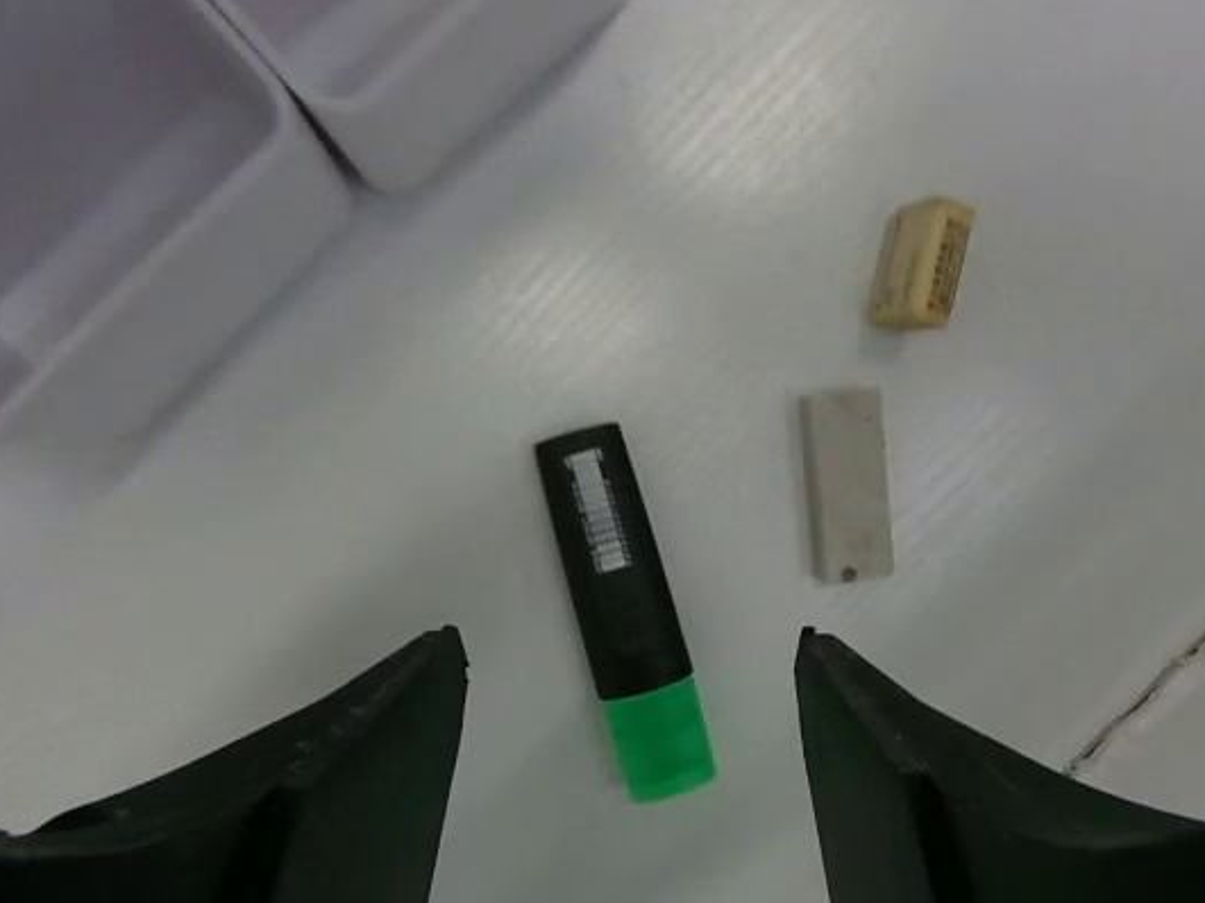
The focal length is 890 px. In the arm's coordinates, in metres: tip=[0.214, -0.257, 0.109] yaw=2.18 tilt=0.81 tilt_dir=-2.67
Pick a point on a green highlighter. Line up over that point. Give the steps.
Green highlighter: at (625, 620)
Where the gripper would land: (594, 588)
Offset right in the image ≈ 0.008 m
Offset up in the image ≈ -0.009 m
Image right, in the arm's axes = (cos(yaw), sin(yaw)) = (cos(2.18), sin(2.18)) = (-0.572, 0.820)
Image up, in the arm's axes = (-sin(yaw), cos(yaw)) = (-0.820, -0.572)
Move = offset right * image right + offset up * image up = 0.008 * (-0.572, 0.820) + (-0.009) * (-0.820, -0.572) = (0.003, 0.012) m
New position = tip + move = (0.214, -0.257) + (0.003, 0.012) = (0.217, -0.245) m
Distance to move = sqrt(0.003^2 + 0.012^2) = 0.012 m
Lined up already (within 0.02 m)? 0.012 < 0.02, so yes
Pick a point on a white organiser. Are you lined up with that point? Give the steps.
White organiser: at (159, 314)
Where the gripper would land: (594, 588)
Offset right in the image ≈ -0.090 m
Offset up in the image ≈ 0.064 m
Image right, in the arm's axes = (cos(yaw), sin(yaw)) = (cos(2.18), sin(2.18)) = (-0.572, 0.820)
Image up, in the arm's axes = (-sin(yaw), cos(yaw)) = (-0.820, -0.572)
Move = offset right * image right + offset up * image up = -0.090 * (-0.572, 0.820) + 0.064 * (-0.820, -0.572) = (-0.001, -0.110) m
New position = tip + move = (0.214, -0.257) + (-0.001, -0.110) = (0.213, -0.367) m
Distance to move = sqrt((-0.001)^2 + (-0.110)^2) = 0.110 m
Lined up (within 0.02 m)? 0.110 >= 0.02, so no
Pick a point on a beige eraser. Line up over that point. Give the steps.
Beige eraser: at (924, 264)
Where the gripper would land: (594, 588)
Offset right in the image ≈ 0.087 m
Offset up in the image ≈ 0.084 m
Image right, in the arm's axes = (cos(yaw), sin(yaw)) = (cos(2.18), sin(2.18)) = (-0.572, 0.820)
Image up, in the arm's axes = (-sin(yaw), cos(yaw)) = (-0.820, -0.572)
Move = offset right * image right + offset up * image up = 0.087 * (-0.572, 0.820) + 0.084 * (-0.820, -0.572) = (-0.119, 0.023) m
New position = tip + move = (0.214, -0.257) + (-0.119, 0.023) = (0.095, -0.234) m
Distance to move = sqrt((-0.119)^2 + 0.023^2) = 0.121 m
Lined up already (within 0.02 m)? 0.121 >= 0.02, so no
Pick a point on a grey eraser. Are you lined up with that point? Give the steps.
Grey eraser: at (847, 484)
Where the gripper would land: (594, 588)
Offset right in the image ≈ 0.072 m
Offset up in the image ≈ 0.026 m
Image right, in the arm's axes = (cos(yaw), sin(yaw)) = (cos(2.18), sin(2.18)) = (-0.572, 0.820)
Image up, in the arm's axes = (-sin(yaw), cos(yaw)) = (-0.820, -0.572)
Move = offset right * image right + offset up * image up = 0.072 * (-0.572, 0.820) + 0.026 * (-0.820, -0.572) = (-0.063, 0.044) m
New position = tip + move = (0.214, -0.257) + (-0.063, 0.044) = (0.151, -0.213) m
Distance to move = sqrt((-0.063)^2 + 0.044^2) = 0.077 m
Lined up (within 0.02 m)? 0.077 >= 0.02, so no
